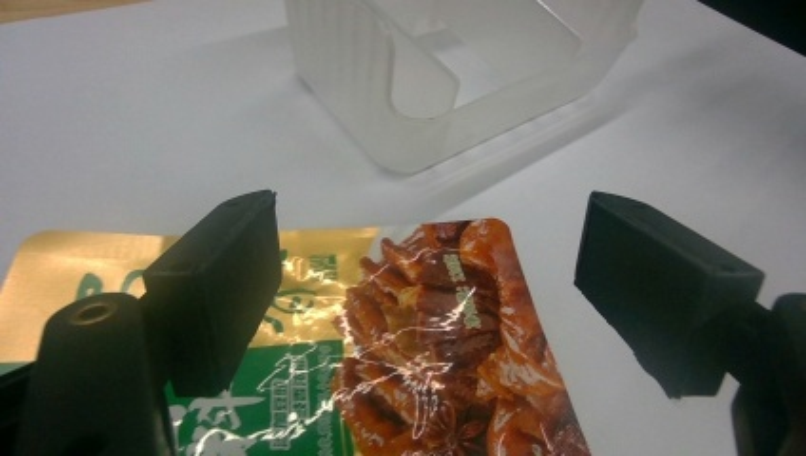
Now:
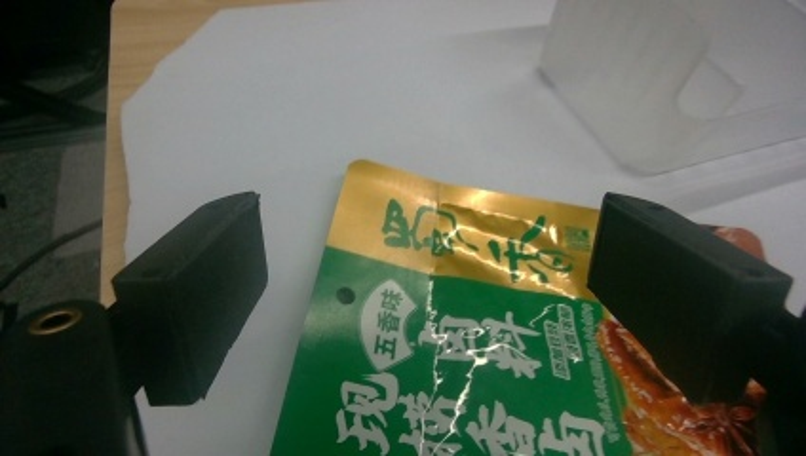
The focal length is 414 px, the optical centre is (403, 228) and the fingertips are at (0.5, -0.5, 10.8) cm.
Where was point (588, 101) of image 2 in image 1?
[338, 106]
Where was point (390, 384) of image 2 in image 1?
out of view
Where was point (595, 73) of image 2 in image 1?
[333, 76]
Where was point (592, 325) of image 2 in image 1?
[328, 370]
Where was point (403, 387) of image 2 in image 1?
out of view
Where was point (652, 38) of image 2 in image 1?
[356, 37]
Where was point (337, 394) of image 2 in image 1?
out of view
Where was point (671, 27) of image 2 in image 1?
[364, 25]
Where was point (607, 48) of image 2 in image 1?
[331, 49]
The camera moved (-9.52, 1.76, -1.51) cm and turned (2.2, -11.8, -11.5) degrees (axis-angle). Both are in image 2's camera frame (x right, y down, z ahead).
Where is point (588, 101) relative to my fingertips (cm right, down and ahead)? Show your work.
Same point in image 1: (338, 106)
Lens distortion: small
With the camera's turn undone = (338, 106) rotated by (-2.2, 11.8, 11.5) degrees = (447, 122)
Disparity in x = 447 - 588 = -141 px
Pixels from centre = 447 - 403 = 44 px
Depth = (focal length * move right - pixels from centre * move ahead) / disparity = (414 * (-9.52) - 44 * (-1.51)) / (-141) = (-3941.28 - (-66.44)) / (-141) = -3874.84 / (-141) = 27.5 cm
Right of the camera = (x - centre x) * depth / focal length = (588 - 403) * 27.5 / 414 = 12.3 cm
Down from the camera = (y - centre y) * depth / focal length = (101 - 228) * 27.5 / 414 = -8.4 cm
From the fingertips = (right, down, depth) - fingertips = (12.3, -8.4, 27.5) - (0.5, -0.5, 10.8) = (11.8, -7.9, 16.7) cm
Between the fingers? no
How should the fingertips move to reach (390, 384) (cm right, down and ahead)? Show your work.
Same point in image 1: out of view, so can't triangulate
Depth by eye: about 16.1 cm
Right of the camera = (x - centre x) * depth / focal length = (390 - 403) * 16.1 / 414 = -0.5 cm
Down from the camera = (y - centre y) * depth / focal length = (384 - 228) * 16.1 / 414 = 6.1 cm
From the fingertips = (right, down, depth) - fingertips = (-0.5, 6.1, 16.1) - (0.5, -0.5, 10.8) = (-1.0, 6.6, 5.3) cm
Between the fingers? no
